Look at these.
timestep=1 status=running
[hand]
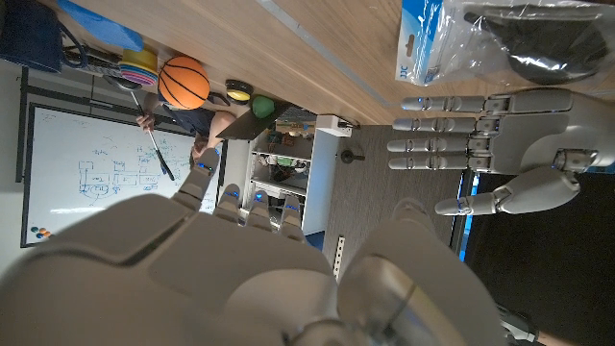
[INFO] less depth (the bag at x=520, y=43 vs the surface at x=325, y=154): the bag at x=520, y=43
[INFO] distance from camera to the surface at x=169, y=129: 172.5cm
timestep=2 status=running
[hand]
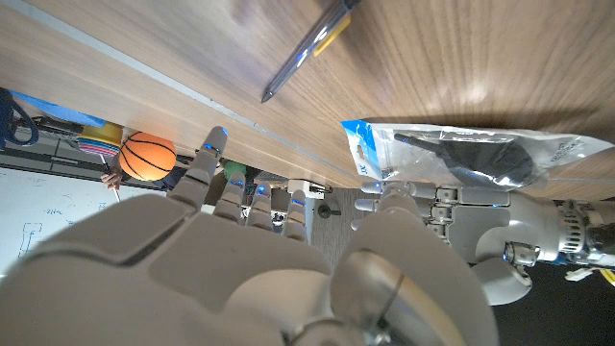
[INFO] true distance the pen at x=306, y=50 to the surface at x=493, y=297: 36.0cm
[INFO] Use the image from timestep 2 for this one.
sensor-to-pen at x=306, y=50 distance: 14.4cm
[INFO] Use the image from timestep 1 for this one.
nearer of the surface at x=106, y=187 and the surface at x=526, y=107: the surface at x=526, y=107
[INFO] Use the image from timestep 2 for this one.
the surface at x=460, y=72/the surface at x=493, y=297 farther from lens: the surface at x=493, y=297
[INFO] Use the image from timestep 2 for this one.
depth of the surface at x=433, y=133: 21.8cm
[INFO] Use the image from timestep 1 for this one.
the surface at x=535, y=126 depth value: 28.2cm
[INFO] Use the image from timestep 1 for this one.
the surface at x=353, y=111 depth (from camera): 65.9cm
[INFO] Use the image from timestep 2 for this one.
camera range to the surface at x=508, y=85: 15.5cm
